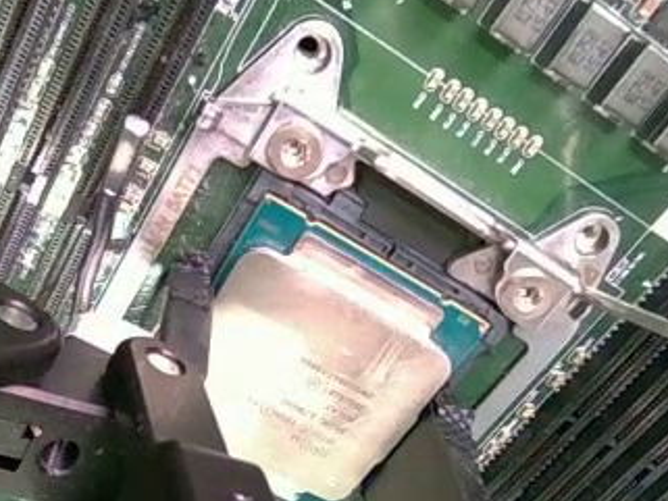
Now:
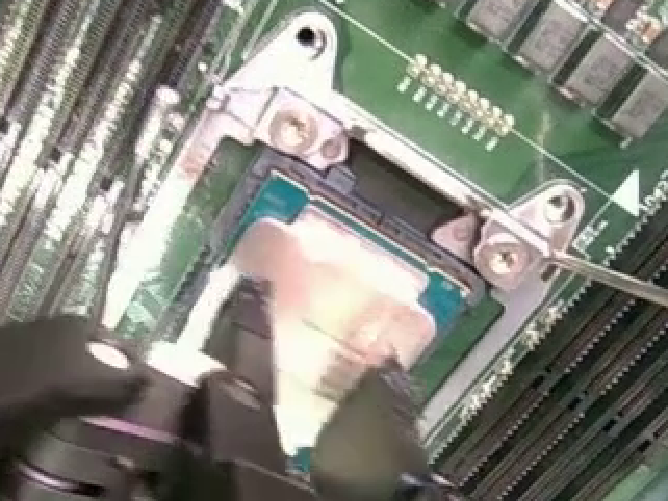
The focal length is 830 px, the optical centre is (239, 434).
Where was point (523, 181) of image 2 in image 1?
[552, 209]
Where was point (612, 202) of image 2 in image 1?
[651, 232]
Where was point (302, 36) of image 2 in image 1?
[304, 46]
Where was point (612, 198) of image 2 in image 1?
[652, 228]
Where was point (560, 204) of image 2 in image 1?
[593, 234]
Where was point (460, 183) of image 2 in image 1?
[482, 212]
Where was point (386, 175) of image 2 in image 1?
[398, 202]
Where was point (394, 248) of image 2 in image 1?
[405, 280]
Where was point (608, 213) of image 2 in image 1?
[646, 243]
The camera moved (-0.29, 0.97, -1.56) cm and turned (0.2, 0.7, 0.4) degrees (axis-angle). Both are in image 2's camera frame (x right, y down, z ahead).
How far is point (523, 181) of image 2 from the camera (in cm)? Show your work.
Same point in image 1: (552, 209)
Lens distortion: small
Without the rotation = (552, 209) rotated by (-0.2, -0.7, -0.4) degrees = (539, 211)
Parallax in y = 211 − 181 = 30 px
Pixels from centre = 211 − 434 = -223 px
Depth = (focal length × move down − pixels from centre × move ahead) ÷ parallax = (830 × 0.97 − (-223) × (-1.56)) ÷ 30 = (805.1 − 347.88) ÷ 30 = 457.22 ÷ 30 = 15.2 cm
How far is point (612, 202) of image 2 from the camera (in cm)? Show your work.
Same point in image 1: (651, 232)
Lens distortion: small
Without the rotation = (651, 232) rotated by (-0.2, -0.7, -0.4) degrees = (637, 233)
Parallax in y = 233 − 202 = 31 px
Pixels from centre = 233 − 434 = -201 px
Depth = (focal length × move down − pixels from centre × move ahead) ÷ parallax = (830 × 0.97 − (-201) × (-1.56)) ÷ 31 = (805.1 − 313.56) ÷ 31 = 491.54 ÷ 31 = 15.9 cm
